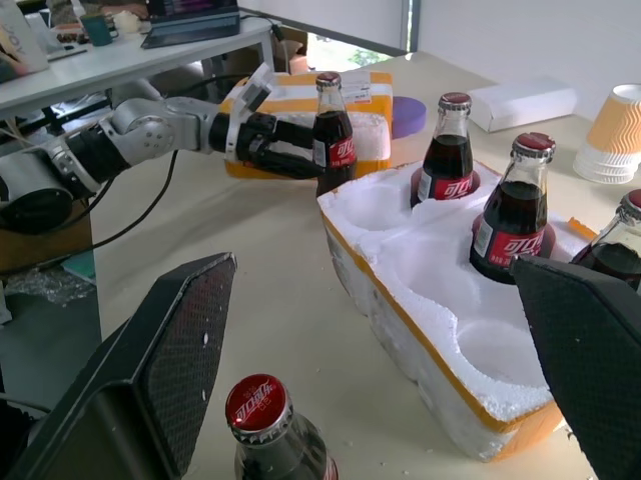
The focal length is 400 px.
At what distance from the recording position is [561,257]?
1.001 ft

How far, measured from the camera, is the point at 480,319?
301 millimetres

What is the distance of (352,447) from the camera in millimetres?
299

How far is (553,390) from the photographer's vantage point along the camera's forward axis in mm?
84

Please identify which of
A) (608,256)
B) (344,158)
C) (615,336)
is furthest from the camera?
(344,158)

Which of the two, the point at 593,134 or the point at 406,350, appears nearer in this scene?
the point at 406,350

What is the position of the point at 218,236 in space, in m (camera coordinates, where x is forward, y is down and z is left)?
(0.511, -0.001, 0.124)

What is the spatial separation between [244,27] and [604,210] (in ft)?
4.618

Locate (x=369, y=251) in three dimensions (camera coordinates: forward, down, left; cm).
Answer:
(32.2, 1.1, -4.3)

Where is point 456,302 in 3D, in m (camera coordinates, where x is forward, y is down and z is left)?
(0.320, 0.053, -0.114)

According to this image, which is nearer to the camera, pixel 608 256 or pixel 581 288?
pixel 581 288

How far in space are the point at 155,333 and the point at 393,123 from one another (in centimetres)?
58.8

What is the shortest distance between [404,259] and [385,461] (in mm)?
154

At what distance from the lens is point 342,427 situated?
0.312m

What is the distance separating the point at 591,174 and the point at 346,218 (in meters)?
0.371

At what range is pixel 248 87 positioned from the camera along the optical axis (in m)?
0.440

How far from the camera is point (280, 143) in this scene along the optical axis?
0.487 m

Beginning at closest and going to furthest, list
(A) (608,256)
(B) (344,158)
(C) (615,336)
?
1. (C) (615,336)
2. (A) (608,256)
3. (B) (344,158)

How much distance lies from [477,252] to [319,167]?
7.82 inches

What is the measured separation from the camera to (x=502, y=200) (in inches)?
11.83

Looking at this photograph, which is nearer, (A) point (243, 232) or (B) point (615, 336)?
(B) point (615, 336)

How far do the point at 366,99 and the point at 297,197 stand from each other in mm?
166

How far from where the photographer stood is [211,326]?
84 millimetres
